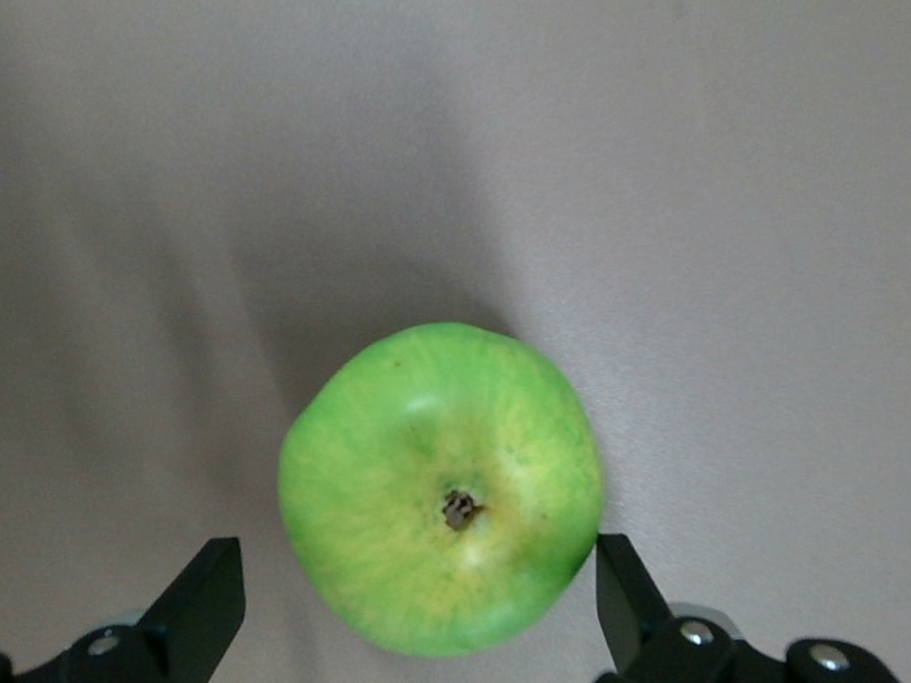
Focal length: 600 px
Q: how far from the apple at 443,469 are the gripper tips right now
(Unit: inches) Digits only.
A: 2.1
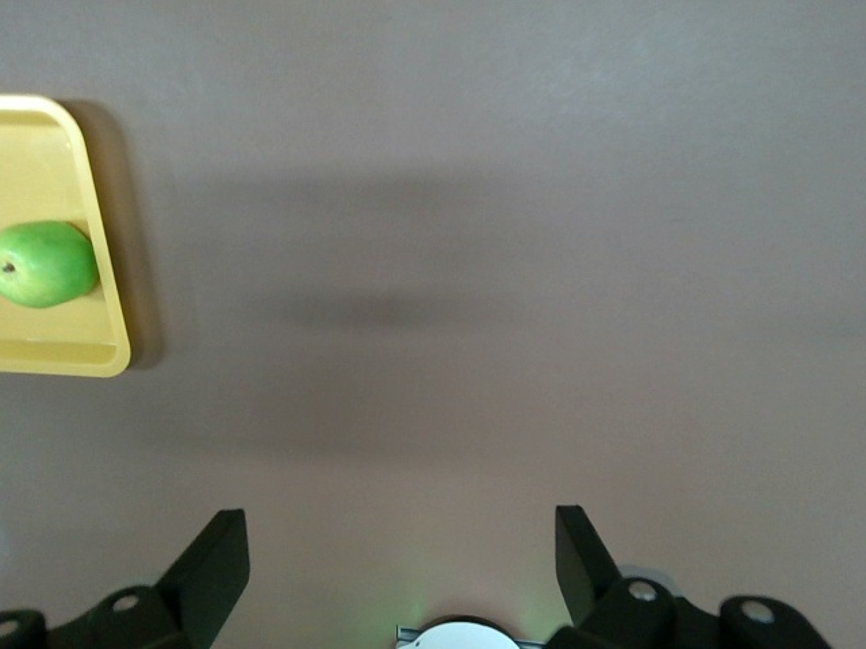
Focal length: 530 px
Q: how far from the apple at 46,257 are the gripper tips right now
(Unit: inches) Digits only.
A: 17.6
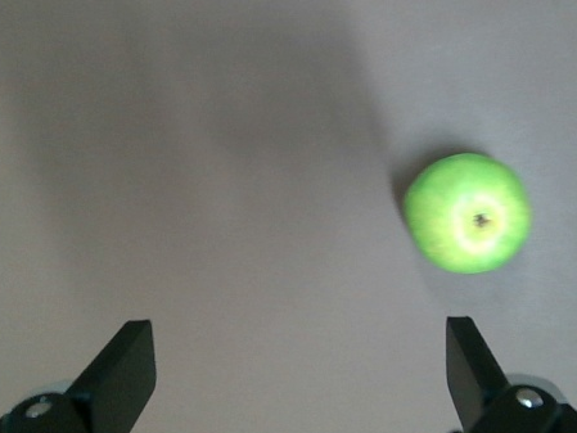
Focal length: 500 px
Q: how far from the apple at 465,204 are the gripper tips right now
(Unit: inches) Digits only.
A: 6.3
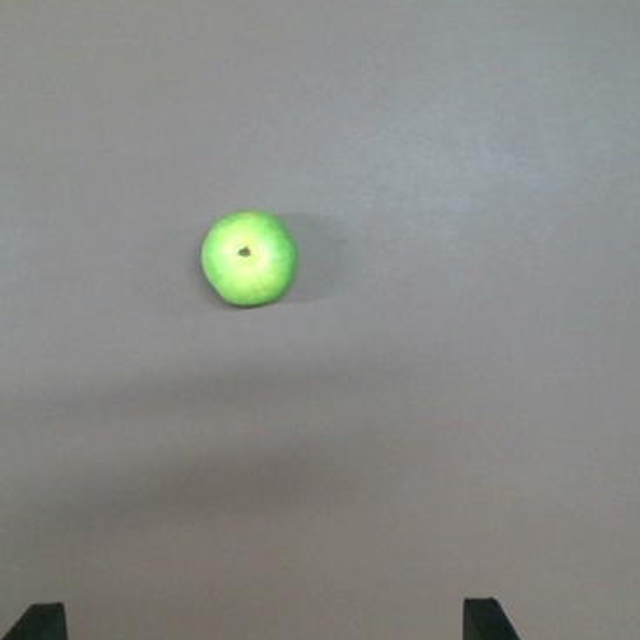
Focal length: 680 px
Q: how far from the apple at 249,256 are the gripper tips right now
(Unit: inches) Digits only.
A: 15.6
